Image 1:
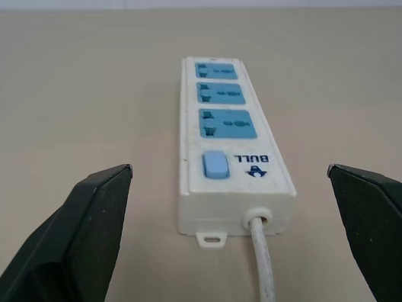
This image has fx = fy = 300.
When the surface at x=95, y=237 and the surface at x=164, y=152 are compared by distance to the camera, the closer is the surface at x=95, y=237.
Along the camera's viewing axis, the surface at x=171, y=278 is 15.3 cm out.
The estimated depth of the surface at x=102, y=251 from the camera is 7.4 cm.
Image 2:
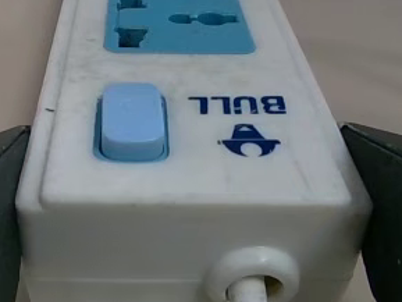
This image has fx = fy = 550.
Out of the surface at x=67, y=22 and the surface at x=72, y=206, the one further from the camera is the surface at x=67, y=22.
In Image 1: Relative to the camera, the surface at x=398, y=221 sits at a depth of 6.8 cm.
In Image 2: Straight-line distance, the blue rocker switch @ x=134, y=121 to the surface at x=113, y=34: 3.7 cm.
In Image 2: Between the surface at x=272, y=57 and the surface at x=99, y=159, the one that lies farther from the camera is the surface at x=272, y=57.
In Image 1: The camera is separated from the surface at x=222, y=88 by 22.4 cm.
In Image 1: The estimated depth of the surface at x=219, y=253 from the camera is 16.5 cm.
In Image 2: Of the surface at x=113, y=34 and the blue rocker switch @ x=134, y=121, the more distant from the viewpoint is the surface at x=113, y=34.
